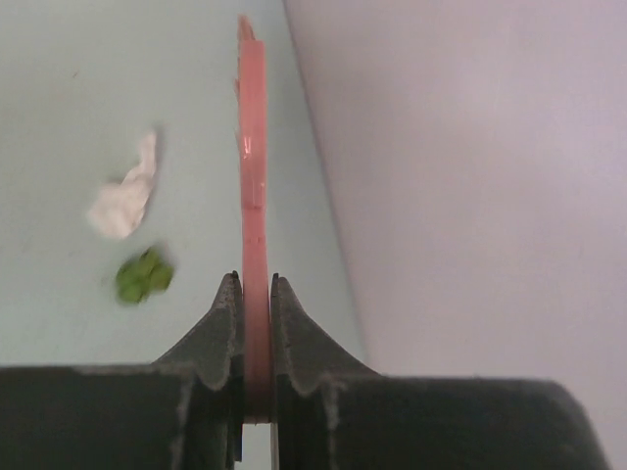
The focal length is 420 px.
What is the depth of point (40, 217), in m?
0.277
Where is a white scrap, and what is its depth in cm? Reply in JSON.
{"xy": [124, 196], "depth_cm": 30.2}
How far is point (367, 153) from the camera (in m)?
0.390
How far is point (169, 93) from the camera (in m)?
0.325
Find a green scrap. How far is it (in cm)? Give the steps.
Location: (144, 276)
Edges: (116, 289), (170, 262)
Apparent size = √((170 − 116)² + (289 − 262)²) = 60 px
Actual size ≈ 4.5 cm
Distance from the camera = focal length × actual size ÷ apparent size = 420 × 4.5 ÷ 60 = 31.5 cm
